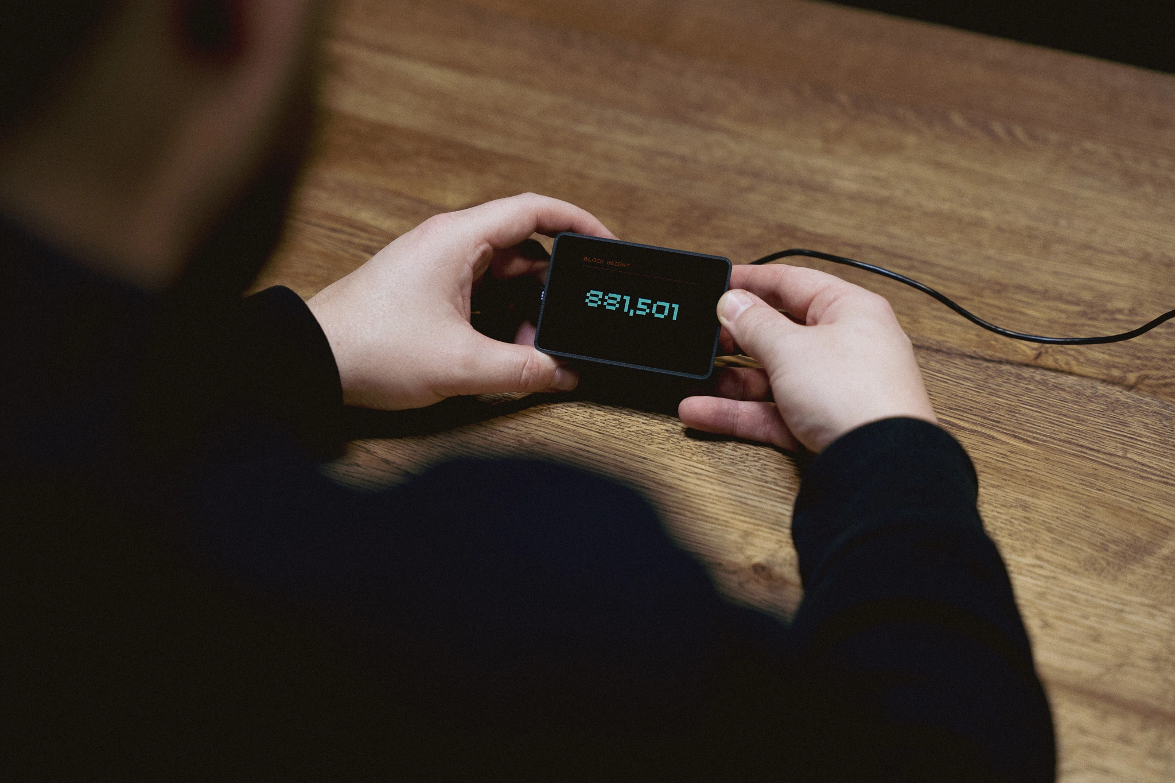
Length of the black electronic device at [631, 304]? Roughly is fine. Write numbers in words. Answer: nine centimetres
